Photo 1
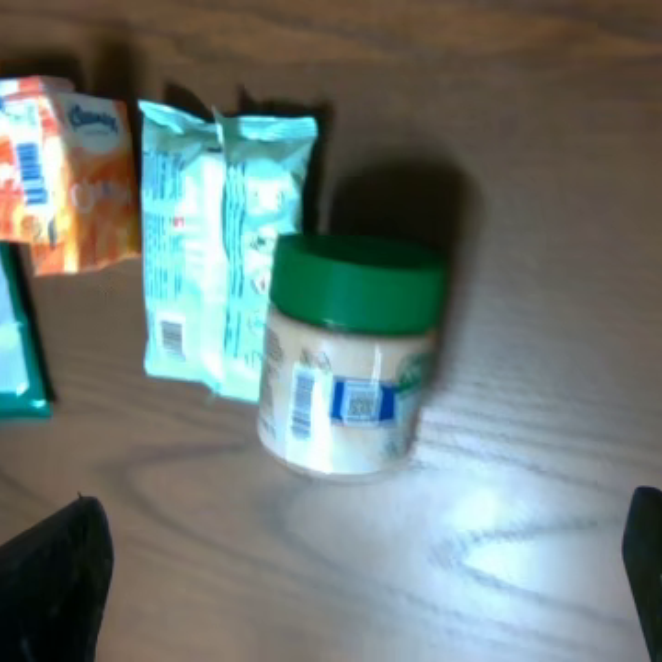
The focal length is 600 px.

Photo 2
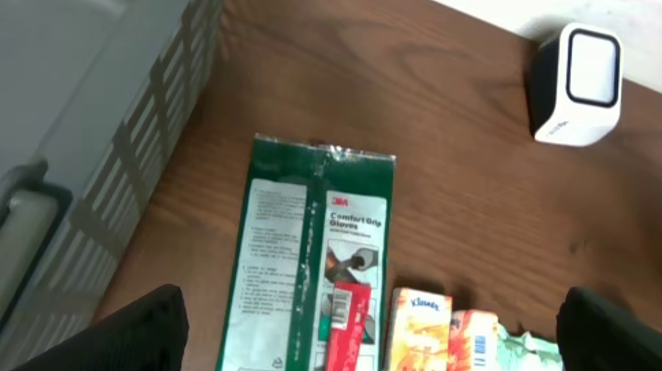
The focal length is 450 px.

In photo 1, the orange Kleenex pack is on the left.
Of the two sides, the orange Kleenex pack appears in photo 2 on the right.
